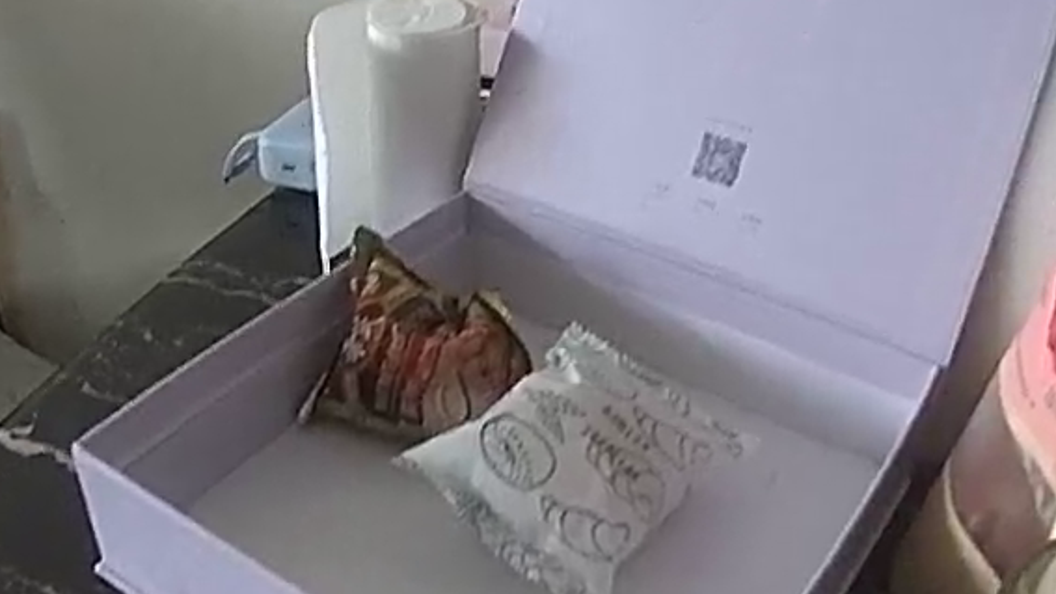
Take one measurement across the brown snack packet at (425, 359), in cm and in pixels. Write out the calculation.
Physical size ≈ 6.3 cm
Edges: (402, 444), (445, 290)
Size in the image = √((445 − 402)² + (444 − 290)²) = 160 px
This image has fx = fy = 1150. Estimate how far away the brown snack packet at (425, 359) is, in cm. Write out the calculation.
Distance from the camera = focal length × physical size / size in the image = 1150 × 6.3 / 160 = 45.3 cm
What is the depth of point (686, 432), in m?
0.41
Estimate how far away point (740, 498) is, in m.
0.44
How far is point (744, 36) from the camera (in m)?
0.44
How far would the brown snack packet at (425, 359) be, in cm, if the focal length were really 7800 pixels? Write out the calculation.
Distance from the camera = focal length × physical size / size in the image = 7800 × 6.3 / 160 = 307.1 cm
